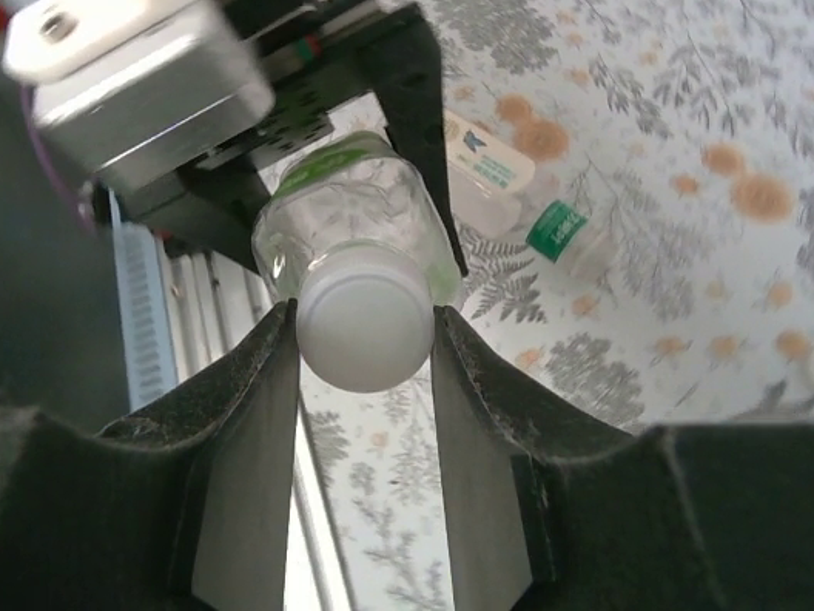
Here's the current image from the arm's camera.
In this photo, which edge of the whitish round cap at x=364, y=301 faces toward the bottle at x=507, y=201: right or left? right
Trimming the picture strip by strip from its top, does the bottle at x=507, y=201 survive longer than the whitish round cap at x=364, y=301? no
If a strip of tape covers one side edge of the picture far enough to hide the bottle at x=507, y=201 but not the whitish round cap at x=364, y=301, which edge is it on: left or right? right
